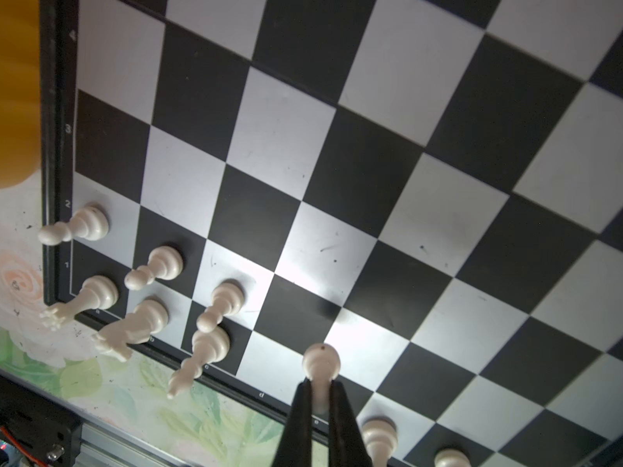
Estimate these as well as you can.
Can you tell how much farther the camera is from pixel <242, 395> than from pixel <588, 83>?
Options: 7 centimeters | 4 centimeters
Answer:
7 centimeters
What's the camera depth reading for pixel <78, 218>?
Options: 13 centimeters | 8 centimeters
Answer:
13 centimeters
The white pawn at <321, 362> — depth?
Options: 5 centimeters | 10 centimeters
Answer:
10 centimeters
If I'm looking through this camera, how far away is pixel <118, 174>?
Options: 13 centimeters | 8 centimeters
Answer:
13 centimeters
Please estimate how far pixel <188, 162> lies from pixel <588, 83>.
Options: 36 centimeters | 55 centimeters | 15 centimeters | 23 centimeters
Answer:
15 centimeters
Give the 3D distance separating the white pawn at <321, 362> and pixel <187, 102>.
Options: 18 centimeters | 11 centimeters
Answer:
11 centimeters
how about pixel <359, 161>, is it farther than 5.9 centimeters from the camera
Options: No | Yes
Answer:
Yes
